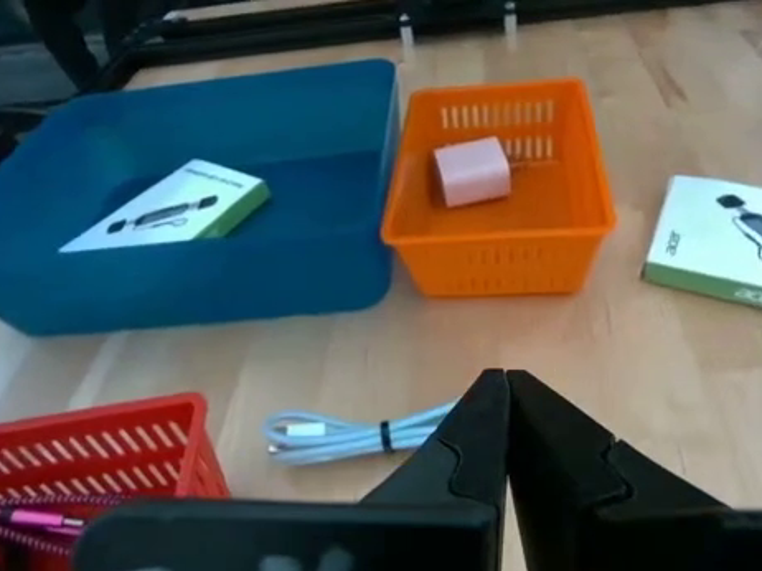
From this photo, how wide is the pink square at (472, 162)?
44 mm
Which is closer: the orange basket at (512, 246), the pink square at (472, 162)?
the orange basket
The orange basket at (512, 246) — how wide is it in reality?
113 mm
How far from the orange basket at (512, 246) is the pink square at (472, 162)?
104 mm
